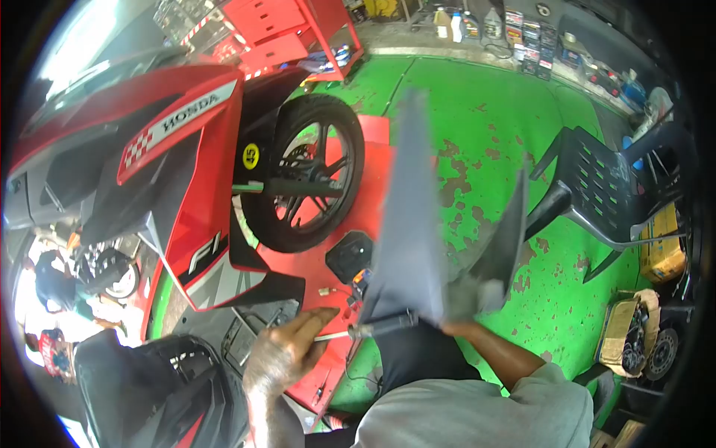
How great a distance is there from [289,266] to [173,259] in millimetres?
653

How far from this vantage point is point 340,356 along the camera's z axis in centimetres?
68.7

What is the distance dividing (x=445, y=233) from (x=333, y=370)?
0.660 meters

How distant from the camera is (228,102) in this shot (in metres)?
0.236

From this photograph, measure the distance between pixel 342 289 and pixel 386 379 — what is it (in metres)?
0.352

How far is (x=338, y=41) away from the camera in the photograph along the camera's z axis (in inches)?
66.85

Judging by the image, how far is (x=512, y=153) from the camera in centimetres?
88.5

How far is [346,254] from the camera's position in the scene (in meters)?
0.801

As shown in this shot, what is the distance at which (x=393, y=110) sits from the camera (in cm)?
119.0

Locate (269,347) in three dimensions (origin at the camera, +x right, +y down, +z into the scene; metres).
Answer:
(-0.107, 0.150, 0.240)

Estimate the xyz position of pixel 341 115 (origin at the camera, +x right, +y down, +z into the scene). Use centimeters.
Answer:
(-4.0, -31.1, 58.9)

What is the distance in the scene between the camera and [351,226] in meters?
0.828

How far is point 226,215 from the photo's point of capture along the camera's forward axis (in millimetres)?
275

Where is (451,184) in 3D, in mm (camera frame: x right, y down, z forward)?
(418, -182, 929)

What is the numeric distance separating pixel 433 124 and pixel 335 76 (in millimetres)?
744

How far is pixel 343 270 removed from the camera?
0.781m
